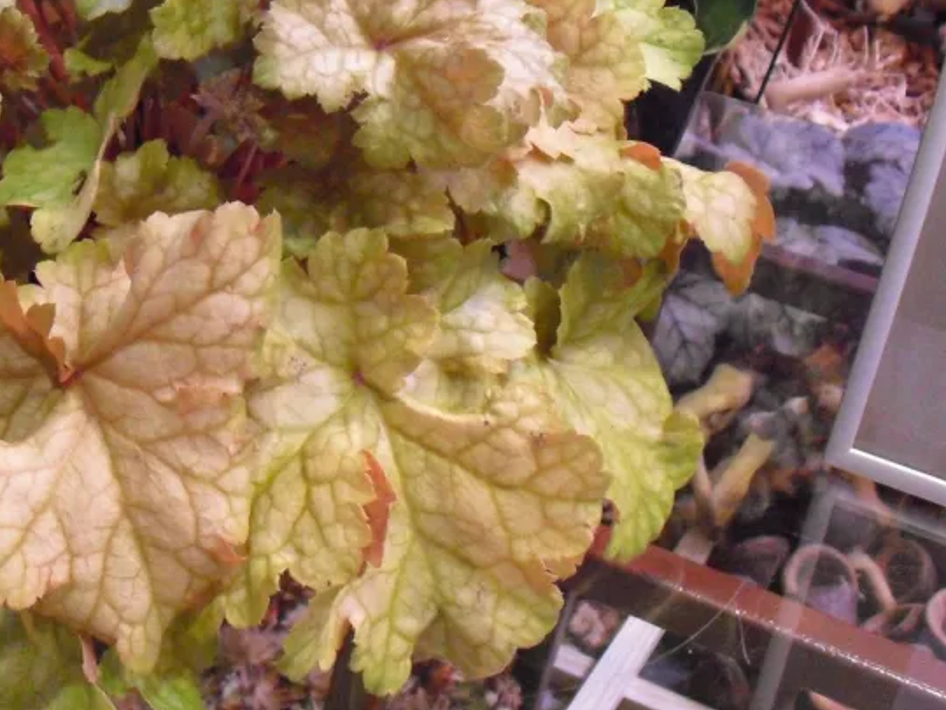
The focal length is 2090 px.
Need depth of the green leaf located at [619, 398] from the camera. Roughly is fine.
Looks like 82 cm.
